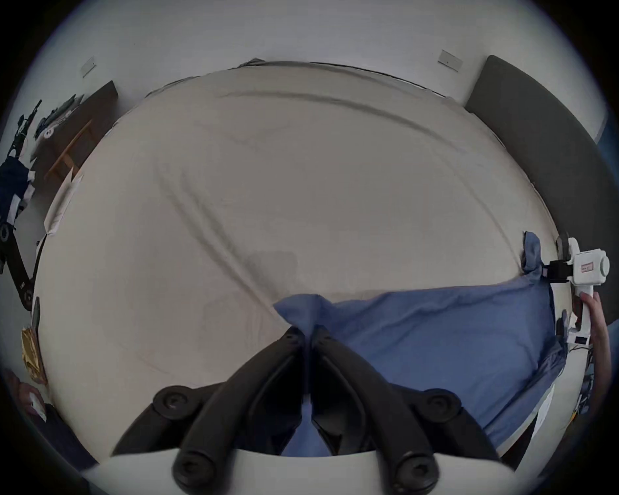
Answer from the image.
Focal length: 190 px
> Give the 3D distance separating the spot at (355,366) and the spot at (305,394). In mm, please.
Estimated: 46 millimetres.
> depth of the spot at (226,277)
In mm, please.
Estimated at 182 millimetres.
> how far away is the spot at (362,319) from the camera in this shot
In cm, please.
It's about 16.3 centimetres away.
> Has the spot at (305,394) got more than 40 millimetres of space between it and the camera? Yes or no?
Yes
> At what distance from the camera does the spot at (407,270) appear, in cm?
Somewhere near 19.7 centimetres.
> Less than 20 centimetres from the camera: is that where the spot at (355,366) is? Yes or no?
Yes
